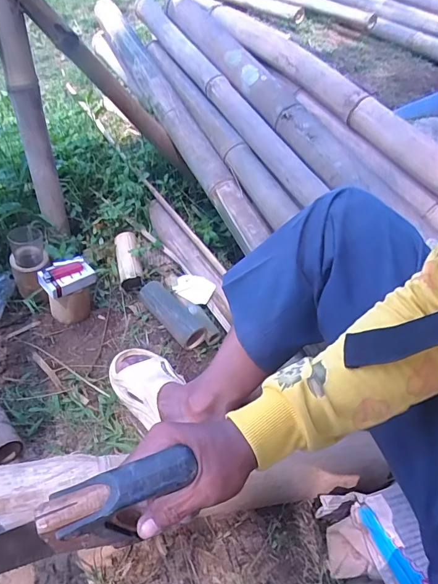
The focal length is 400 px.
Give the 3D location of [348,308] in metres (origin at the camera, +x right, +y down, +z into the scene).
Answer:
(0.150, 0.021, 0.491)

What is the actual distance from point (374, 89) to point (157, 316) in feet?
4.651

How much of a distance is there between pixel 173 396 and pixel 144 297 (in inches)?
11.53

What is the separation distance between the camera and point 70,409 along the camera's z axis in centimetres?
67.3

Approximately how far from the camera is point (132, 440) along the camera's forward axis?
25.62 inches

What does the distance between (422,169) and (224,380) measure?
18.64 inches

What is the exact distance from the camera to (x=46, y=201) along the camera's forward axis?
86.2cm

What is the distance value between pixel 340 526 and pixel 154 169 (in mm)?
869

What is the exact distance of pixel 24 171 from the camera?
859mm

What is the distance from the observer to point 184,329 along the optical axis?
77.8cm

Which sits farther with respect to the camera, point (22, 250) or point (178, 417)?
point (22, 250)

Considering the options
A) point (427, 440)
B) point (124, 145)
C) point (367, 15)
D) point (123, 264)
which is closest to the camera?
point (427, 440)

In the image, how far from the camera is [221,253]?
993 mm

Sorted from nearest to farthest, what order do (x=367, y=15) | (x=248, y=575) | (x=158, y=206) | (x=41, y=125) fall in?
(x=248, y=575)
(x=41, y=125)
(x=158, y=206)
(x=367, y=15)

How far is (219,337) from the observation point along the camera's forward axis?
0.837 m

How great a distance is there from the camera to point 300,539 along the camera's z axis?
23.38 inches

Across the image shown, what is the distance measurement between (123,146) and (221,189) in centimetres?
48.7

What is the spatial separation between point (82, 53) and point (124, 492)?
0.778m

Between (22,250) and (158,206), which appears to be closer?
(22,250)

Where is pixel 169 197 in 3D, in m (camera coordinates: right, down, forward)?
(-0.132, -0.242, 1.031)

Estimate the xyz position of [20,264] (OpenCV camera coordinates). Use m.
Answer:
(-0.412, -0.057, 0.783)

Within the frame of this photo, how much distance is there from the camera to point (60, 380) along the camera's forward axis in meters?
0.720

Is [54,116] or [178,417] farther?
[54,116]
